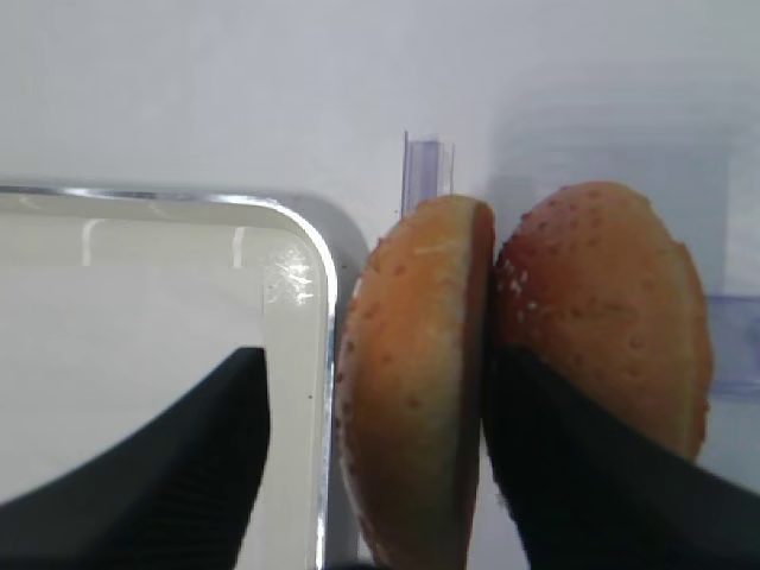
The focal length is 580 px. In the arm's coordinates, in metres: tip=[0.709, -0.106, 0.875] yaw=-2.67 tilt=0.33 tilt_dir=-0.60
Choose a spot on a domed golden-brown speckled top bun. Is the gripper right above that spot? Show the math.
Domed golden-brown speckled top bun: pixel (407, 418)
Where the gripper would land: (381, 385)
Error right in the picture ≈ 0.009 m
Error up in the picture ≈ 0.001 m
Picture right, in the arm's axes = (cos(yaw), sin(yaw)) = (cos(-2.67), sin(-2.67)) = (-0.891, -0.454)
Picture up, in the arm's axes = (-sin(yaw), cos(yaw)) = (0.454, -0.891)
Move = error right * picture right + error up * picture up = 0.009 * (-0.891, -0.454) + 0.001 * (0.454, -0.891) = (-0.008, -0.005) m
Target = tip + move = (0.709, -0.106) + (-0.008, -0.005) = (0.701, -0.111) m
Distance to move = sqrt((-0.008)^2 + (-0.005)^2) = 0.009 m
Lined up (within 0.02 m)? 0.009 < 0.02, so yes
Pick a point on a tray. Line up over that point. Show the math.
Tray: pixel (133, 290)
Where the gripper would land: (381, 385)
Error right in the picture ≈ -0.108 m
Error up in the picture ≈ 0.006 m
Picture right, in the arm's axes = (cos(yaw), sin(yaw)) = (cos(-2.67), sin(-2.67)) = (-0.891, -0.454)
Picture up, in the arm's axes = (-sin(yaw), cos(yaw)) = (0.454, -0.891)
Move = error right * picture right + error up * picture up = -0.108 * (-0.891, -0.454) + 0.006 * (0.454, -0.891) = (0.099, 0.044) m
Target = tip + move = (0.709, -0.106) + (0.099, 0.044) = (0.808, -0.062) m
Distance to move = sqrt(0.099^2 + 0.044^2) = 0.108 m
Lined up to begin with (within 0.02 m)? 0.108 >= 0.02, so no
